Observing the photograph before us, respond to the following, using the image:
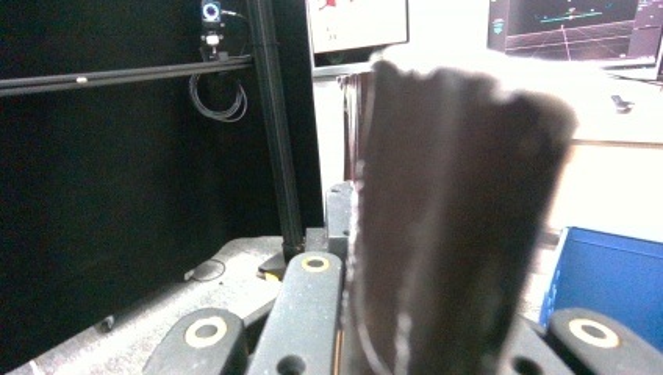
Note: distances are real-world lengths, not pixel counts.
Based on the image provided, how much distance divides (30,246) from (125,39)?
0.759 meters

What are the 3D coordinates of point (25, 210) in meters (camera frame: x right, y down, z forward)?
(-0.968, 0.072, 1.072)

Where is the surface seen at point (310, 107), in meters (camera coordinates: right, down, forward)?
(-0.088, -0.362, 1.526)

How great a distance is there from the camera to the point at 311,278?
7.1 centimetres

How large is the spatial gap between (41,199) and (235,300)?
33.62 inches

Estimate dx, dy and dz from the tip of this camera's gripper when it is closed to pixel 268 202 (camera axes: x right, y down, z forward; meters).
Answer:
(-0.327, 0.069, 1.635)

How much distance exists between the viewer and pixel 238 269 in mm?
1826

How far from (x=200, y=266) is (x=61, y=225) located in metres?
0.810

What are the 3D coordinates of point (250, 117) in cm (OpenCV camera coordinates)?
(-36.9, -32.5, 158.5)

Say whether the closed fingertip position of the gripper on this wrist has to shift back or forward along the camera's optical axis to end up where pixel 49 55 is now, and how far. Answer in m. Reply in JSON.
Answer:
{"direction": "forward", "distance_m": 0.912}

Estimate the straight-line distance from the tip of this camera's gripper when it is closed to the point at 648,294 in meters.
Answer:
0.276

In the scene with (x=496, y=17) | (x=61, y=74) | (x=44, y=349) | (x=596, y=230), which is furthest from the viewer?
(x=496, y=17)

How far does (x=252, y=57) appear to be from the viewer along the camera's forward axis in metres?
1.468

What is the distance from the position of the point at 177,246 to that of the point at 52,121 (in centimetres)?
69.6

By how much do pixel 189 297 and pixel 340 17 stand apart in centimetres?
149.1

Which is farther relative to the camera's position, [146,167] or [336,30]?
[336,30]

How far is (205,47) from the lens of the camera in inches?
53.91

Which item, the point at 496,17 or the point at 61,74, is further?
the point at 496,17

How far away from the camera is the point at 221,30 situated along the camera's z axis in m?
1.378

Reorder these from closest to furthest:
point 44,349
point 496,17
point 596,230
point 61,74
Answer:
1. point 596,230
2. point 61,74
3. point 44,349
4. point 496,17

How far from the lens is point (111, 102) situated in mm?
1202

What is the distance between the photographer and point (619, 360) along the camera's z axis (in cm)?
5.4

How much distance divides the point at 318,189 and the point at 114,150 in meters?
0.869

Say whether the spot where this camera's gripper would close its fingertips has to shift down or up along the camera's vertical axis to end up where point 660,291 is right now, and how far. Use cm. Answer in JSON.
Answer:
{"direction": "down", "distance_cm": 6.9}

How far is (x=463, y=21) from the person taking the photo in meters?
1.474

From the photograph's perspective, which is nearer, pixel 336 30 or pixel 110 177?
pixel 110 177

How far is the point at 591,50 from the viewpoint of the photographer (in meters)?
1.347
